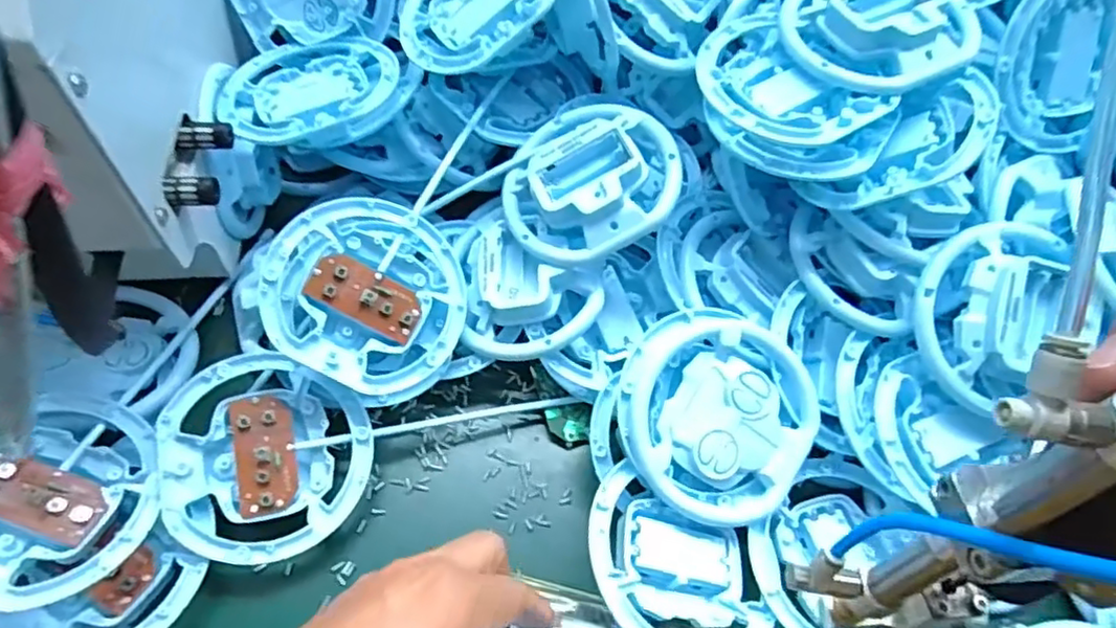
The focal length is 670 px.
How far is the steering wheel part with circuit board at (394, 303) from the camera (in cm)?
36.8
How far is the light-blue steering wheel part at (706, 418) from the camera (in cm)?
35.5
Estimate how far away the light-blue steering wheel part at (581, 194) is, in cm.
38.4
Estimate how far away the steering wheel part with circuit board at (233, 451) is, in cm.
35.6
